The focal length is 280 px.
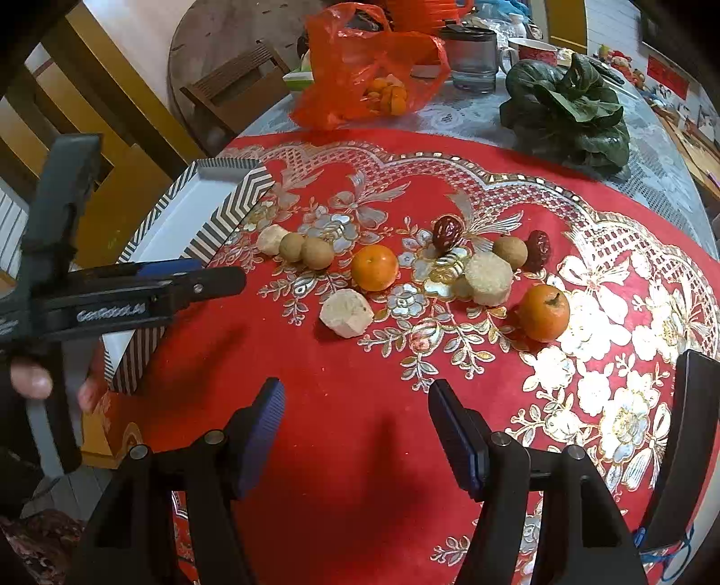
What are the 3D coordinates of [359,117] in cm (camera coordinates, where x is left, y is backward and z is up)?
(-0.5, -29.4, 24.8)

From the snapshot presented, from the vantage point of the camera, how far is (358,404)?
0.17 m

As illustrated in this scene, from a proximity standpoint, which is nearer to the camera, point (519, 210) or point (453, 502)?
point (453, 502)

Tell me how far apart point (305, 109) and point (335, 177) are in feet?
0.49

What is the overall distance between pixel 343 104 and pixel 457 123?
5.68 inches

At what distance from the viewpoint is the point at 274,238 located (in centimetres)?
23.5

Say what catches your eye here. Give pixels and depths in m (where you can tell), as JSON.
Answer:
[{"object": "glass jar", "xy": [473, 59]}, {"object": "orange", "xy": [375, 267], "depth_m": 0.179}]

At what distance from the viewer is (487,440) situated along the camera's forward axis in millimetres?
74

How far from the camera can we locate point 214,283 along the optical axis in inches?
5.68

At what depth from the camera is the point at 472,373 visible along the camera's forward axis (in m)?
0.15

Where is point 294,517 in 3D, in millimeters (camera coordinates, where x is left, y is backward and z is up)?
(42, -147, -143)

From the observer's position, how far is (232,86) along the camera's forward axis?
0.62m

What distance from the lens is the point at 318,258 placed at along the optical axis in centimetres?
20.5

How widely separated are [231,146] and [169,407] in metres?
0.46

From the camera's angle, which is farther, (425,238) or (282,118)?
(282,118)

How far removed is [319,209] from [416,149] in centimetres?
12.5

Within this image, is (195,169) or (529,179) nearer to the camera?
(529,179)

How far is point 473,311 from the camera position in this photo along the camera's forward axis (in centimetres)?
17.1
